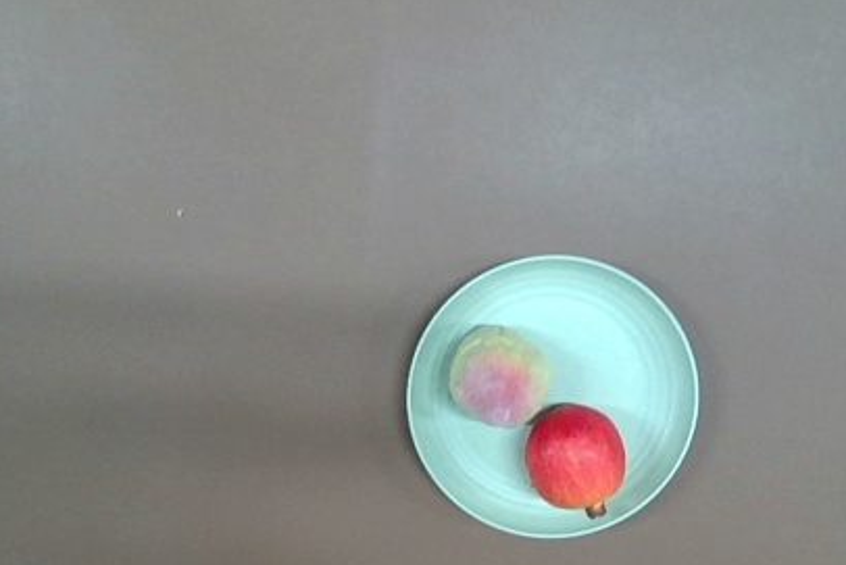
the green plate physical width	0.227m.
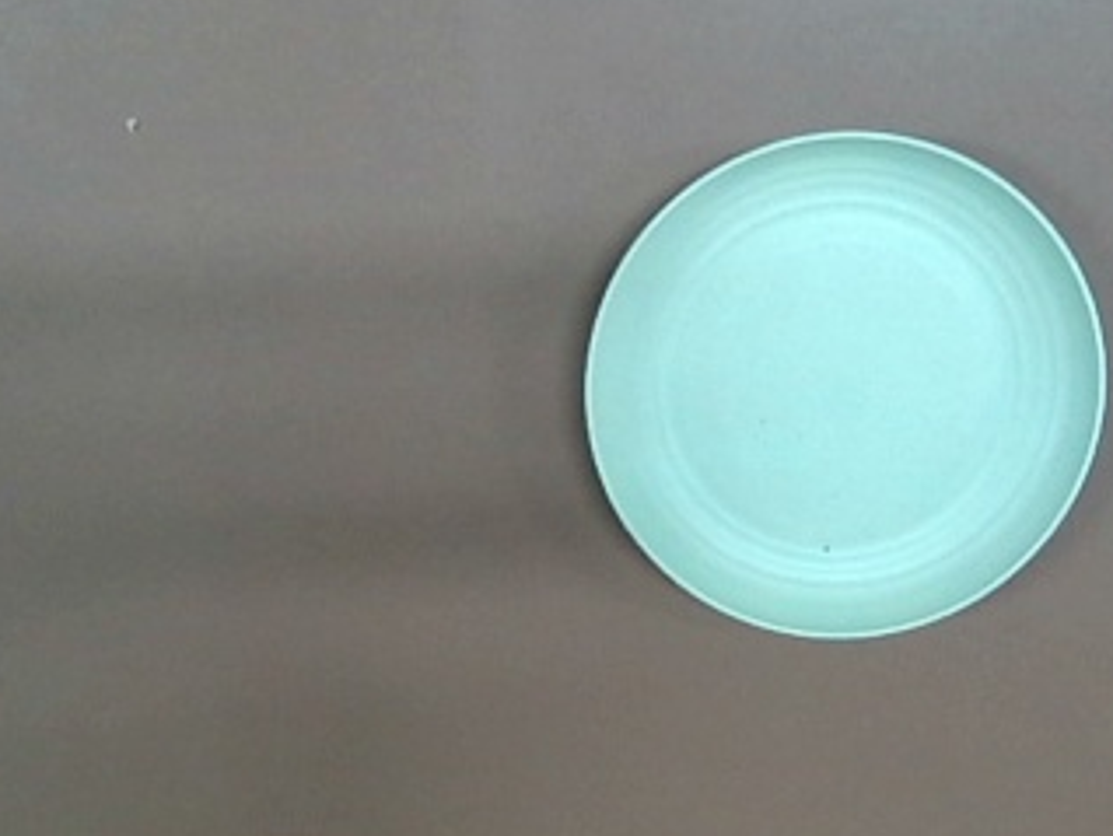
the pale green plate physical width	0.226m.
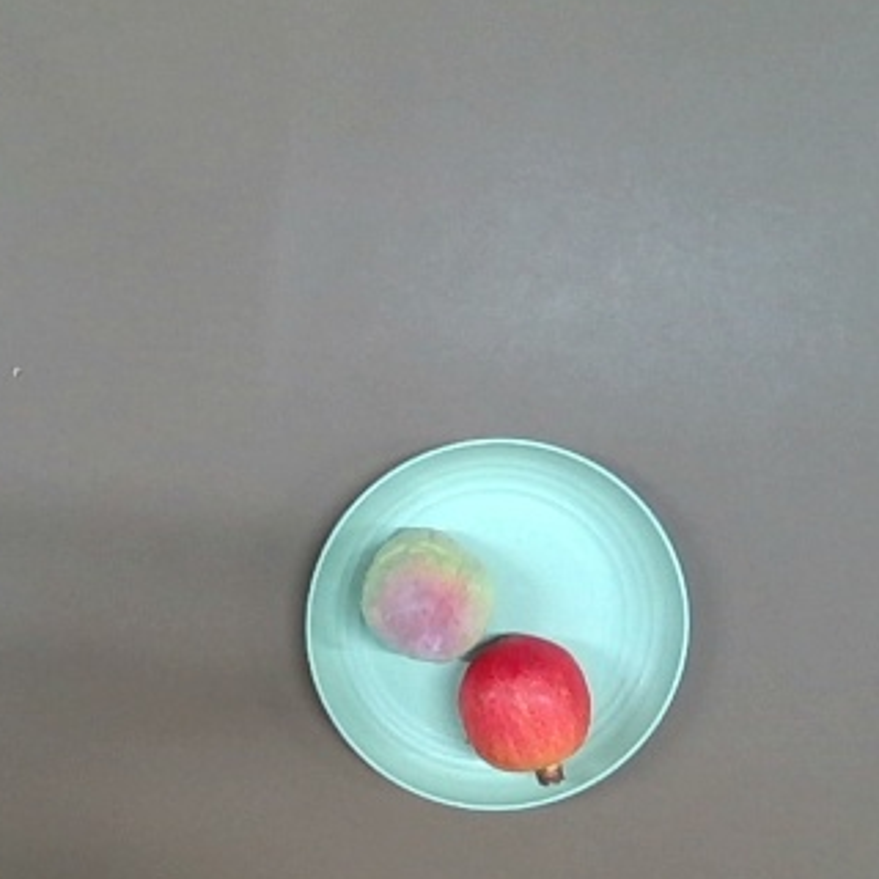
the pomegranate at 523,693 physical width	0.074m.
